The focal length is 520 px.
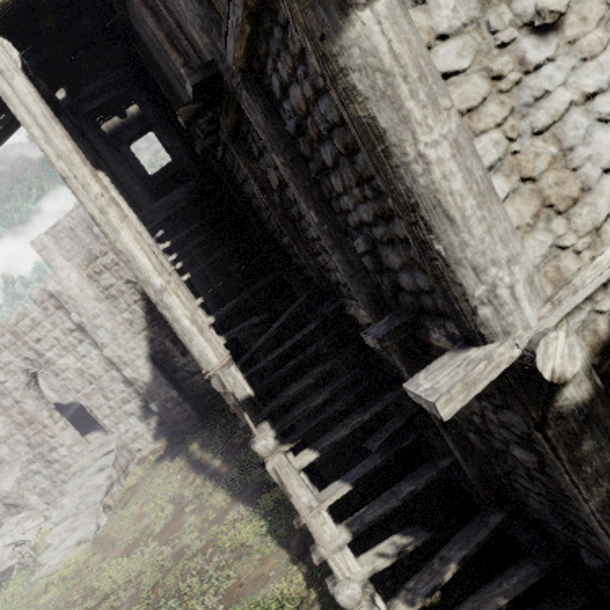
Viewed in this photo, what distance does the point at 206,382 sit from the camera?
66.0 ft

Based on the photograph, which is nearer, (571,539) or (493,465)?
(571,539)

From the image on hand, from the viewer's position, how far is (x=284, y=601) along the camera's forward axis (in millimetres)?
7859

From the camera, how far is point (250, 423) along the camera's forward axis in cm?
718

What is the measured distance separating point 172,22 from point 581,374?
616cm

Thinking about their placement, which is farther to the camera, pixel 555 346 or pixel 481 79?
pixel 481 79

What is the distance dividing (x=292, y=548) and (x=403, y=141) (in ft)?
28.9

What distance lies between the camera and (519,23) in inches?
123

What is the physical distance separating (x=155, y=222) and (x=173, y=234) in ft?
1.77

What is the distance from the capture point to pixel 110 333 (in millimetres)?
19757

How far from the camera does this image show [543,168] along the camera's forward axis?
10.3 ft

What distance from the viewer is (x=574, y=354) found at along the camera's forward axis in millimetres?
2897

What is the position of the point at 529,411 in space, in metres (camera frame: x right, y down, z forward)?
(1.44, 0.69, 3.18)

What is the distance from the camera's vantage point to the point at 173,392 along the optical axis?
790 inches

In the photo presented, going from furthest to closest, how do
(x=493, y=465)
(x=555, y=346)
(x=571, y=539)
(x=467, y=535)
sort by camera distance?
(x=467, y=535) > (x=493, y=465) > (x=571, y=539) > (x=555, y=346)

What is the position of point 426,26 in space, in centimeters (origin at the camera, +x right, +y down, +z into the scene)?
(69, -152, 304)

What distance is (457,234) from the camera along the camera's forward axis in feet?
9.68

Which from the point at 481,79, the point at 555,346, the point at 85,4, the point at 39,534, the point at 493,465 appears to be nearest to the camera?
the point at 555,346

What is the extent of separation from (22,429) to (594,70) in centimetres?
2431

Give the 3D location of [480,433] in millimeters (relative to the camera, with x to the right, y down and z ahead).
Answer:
(1742, 1277, 4918)

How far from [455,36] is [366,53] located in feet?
2.03

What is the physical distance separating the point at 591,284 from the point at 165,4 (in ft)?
19.3

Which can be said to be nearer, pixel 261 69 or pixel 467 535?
pixel 261 69
